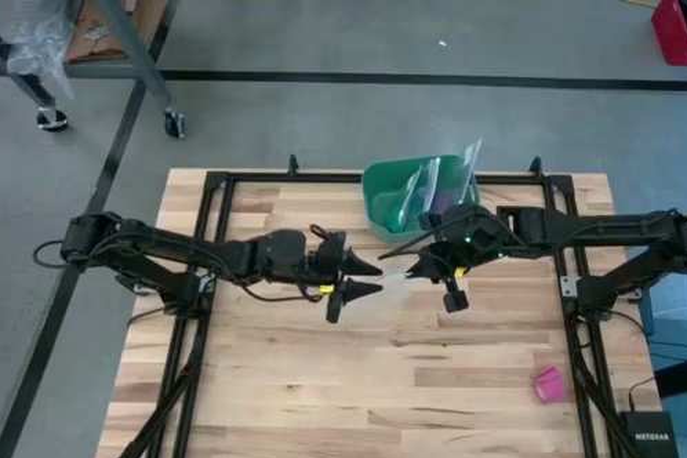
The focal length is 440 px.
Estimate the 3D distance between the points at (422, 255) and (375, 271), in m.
0.141
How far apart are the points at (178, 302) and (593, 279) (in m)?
0.859
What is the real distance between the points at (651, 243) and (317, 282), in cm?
54.1
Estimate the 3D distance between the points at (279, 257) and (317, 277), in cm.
10.5
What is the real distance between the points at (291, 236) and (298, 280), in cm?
10.2
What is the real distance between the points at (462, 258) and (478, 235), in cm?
8.3
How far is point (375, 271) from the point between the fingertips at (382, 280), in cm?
2.3
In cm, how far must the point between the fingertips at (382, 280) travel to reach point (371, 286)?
3.3
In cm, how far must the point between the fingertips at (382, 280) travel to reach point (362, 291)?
4.9
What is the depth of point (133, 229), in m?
0.686
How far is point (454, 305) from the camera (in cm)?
74.6
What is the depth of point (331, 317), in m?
0.760
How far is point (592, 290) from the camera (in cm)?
90.6
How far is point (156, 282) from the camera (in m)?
0.842
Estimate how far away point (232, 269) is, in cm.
75.1
